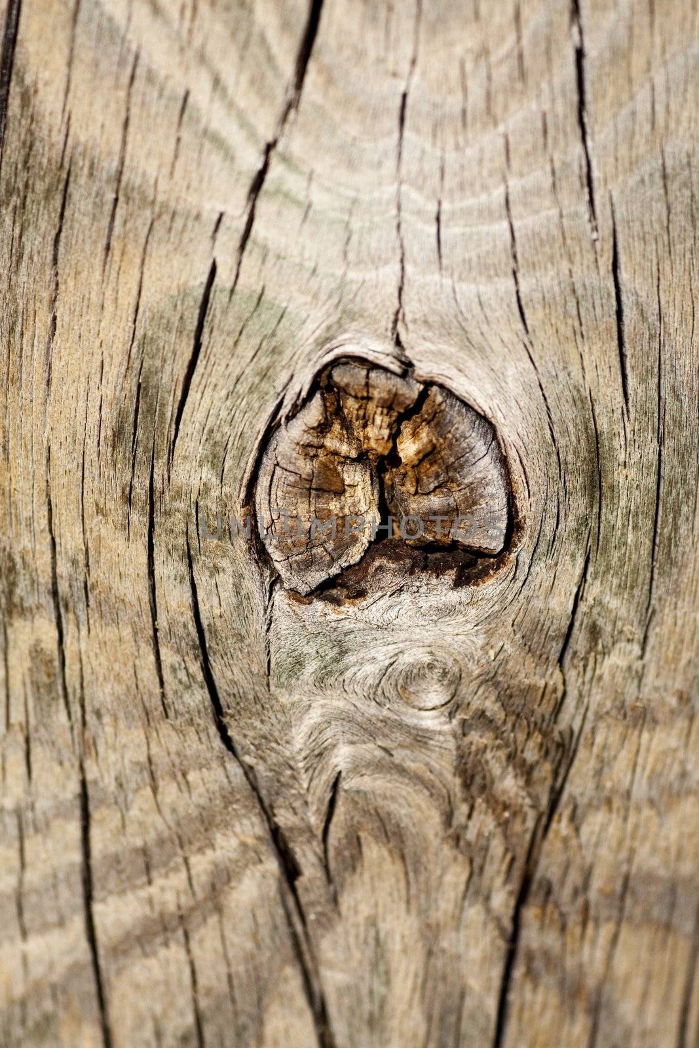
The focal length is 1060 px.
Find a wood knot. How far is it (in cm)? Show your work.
Pixel: (378, 477)
Endpoints: (255, 498), (502, 456)
Size in pixels = sqrt((502 - 255)**2 + (498 - 456)**2) = 251 px
Real size ~ 3.5 cm
Depth = focal length * real size / size in pixels = 1060 * 3.5 / 251 = 14.8 cm
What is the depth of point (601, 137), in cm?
13.5
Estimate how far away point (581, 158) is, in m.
0.136
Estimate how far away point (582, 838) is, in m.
0.142
